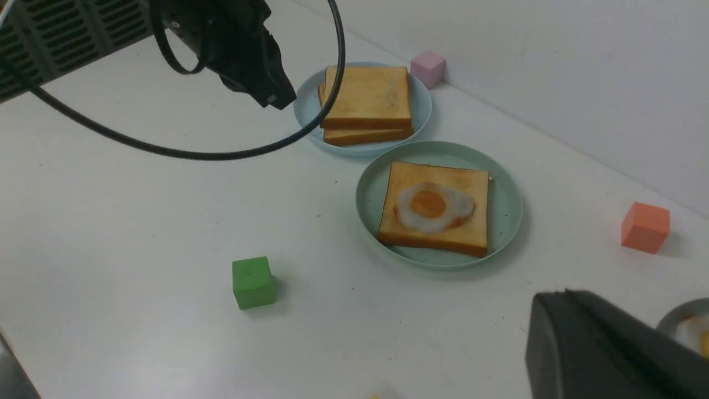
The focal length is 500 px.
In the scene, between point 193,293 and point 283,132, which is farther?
point 283,132

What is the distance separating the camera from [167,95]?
724 millimetres

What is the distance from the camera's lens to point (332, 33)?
82.8 centimetres

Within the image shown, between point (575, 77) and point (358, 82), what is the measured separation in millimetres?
271

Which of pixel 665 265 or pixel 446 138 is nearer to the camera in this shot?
pixel 665 265

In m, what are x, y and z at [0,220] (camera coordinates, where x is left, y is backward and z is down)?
(0.418, -0.577, 0.013)

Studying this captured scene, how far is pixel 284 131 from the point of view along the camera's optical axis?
0.672 meters

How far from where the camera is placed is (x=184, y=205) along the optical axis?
589 millimetres

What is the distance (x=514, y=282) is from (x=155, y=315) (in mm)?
363

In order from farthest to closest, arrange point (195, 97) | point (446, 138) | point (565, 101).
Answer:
point (195, 97), point (446, 138), point (565, 101)

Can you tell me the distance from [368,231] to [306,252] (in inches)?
2.83

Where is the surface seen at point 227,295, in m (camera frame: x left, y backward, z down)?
(0.140, -0.512, 0.088)

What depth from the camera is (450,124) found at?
679 mm

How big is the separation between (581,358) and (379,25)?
0.751m

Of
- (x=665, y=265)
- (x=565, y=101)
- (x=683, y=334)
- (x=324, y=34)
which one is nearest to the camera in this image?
(x=683, y=334)

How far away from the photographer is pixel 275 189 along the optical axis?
1.983 feet

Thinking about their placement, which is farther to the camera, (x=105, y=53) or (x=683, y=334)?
(x=105, y=53)

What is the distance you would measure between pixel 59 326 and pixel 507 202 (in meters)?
0.485

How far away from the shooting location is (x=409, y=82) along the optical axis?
712 millimetres

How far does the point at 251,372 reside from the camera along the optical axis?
460 millimetres

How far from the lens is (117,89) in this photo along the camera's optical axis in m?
0.732

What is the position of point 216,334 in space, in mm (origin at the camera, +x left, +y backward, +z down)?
(143, -484, 121)

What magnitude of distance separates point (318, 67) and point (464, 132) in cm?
25.2
